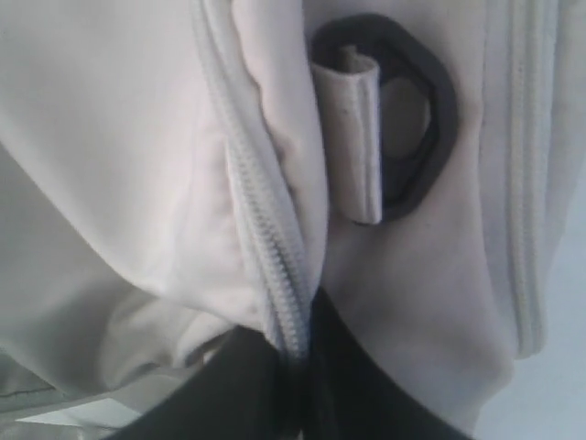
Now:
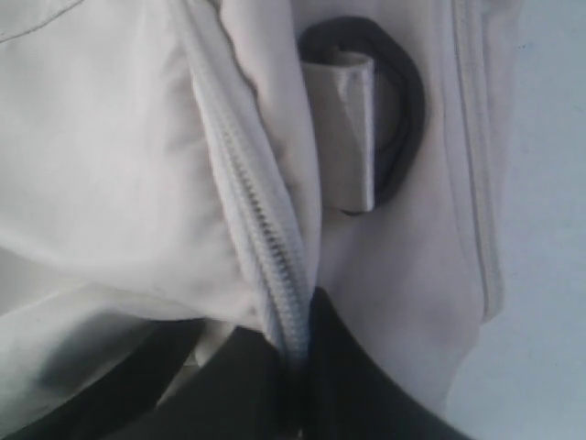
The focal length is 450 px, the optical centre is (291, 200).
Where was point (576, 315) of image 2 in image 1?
out of view
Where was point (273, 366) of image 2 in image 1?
on the gripper
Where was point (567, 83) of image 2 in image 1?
out of view
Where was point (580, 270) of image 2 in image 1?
out of view
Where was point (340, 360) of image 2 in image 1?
on the gripper
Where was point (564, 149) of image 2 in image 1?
out of view
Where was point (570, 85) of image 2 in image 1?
out of view
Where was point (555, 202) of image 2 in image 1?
out of view
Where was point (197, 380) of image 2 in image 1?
on the gripper
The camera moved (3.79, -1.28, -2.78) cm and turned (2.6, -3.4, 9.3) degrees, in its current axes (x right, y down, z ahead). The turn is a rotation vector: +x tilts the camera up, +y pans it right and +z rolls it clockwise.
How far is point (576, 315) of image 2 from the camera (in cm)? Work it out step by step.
Match in image 1: out of view, so can't triangulate
Depth: about 29.6 cm
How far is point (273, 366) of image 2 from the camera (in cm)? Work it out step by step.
Match in image 1: it moves with the camera, so can't triangulate
Depth: about 8.2 cm
